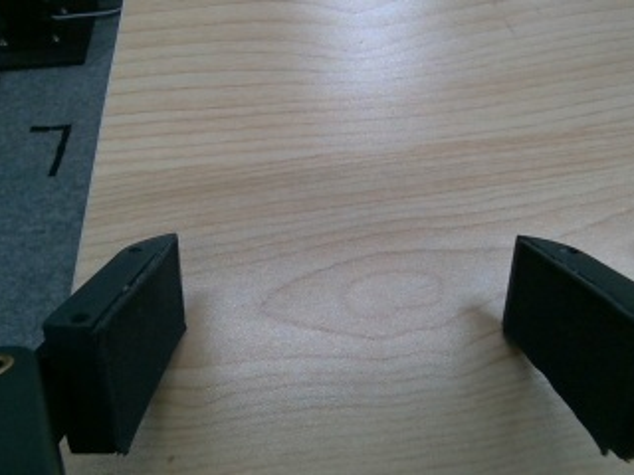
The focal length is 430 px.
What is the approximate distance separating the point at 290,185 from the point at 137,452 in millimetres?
77

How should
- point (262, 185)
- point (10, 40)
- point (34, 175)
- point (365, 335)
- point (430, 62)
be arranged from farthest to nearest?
point (10, 40) → point (34, 175) → point (430, 62) → point (262, 185) → point (365, 335)

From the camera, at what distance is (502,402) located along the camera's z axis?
0.096 metres

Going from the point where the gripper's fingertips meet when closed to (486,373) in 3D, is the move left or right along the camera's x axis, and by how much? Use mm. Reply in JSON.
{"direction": "right", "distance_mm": 31}

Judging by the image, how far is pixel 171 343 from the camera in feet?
0.299

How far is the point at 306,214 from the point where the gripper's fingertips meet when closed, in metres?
0.019

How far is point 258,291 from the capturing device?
0.355 feet

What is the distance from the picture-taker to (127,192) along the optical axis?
0.123m

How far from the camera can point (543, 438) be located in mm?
92

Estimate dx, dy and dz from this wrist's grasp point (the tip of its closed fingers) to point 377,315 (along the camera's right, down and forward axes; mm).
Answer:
(7, 13, -7)

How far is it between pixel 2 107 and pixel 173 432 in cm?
138.9

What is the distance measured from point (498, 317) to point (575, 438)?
0.029 meters

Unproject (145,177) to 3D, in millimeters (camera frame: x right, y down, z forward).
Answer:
(-51, -18, 126)

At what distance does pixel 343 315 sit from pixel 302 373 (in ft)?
0.056

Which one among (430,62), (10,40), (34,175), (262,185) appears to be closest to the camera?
(262,185)

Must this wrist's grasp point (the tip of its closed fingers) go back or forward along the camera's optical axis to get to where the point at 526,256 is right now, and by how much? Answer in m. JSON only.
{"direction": "back", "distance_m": 0.028}

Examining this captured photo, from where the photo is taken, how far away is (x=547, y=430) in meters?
0.093

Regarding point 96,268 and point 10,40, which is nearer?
point 96,268

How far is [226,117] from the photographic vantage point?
14.0 centimetres

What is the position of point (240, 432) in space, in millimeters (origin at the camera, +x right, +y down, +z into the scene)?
(-16, 42, 91)

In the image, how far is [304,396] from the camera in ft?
0.313

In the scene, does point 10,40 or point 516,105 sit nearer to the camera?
point 516,105

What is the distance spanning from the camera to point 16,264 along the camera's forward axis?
2.917 feet

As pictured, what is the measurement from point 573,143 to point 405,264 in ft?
0.238

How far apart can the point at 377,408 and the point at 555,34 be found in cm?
15.7

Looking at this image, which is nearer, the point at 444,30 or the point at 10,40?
the point at 444,30

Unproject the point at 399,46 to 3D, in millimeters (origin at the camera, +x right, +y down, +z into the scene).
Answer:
(31, -72, 161)
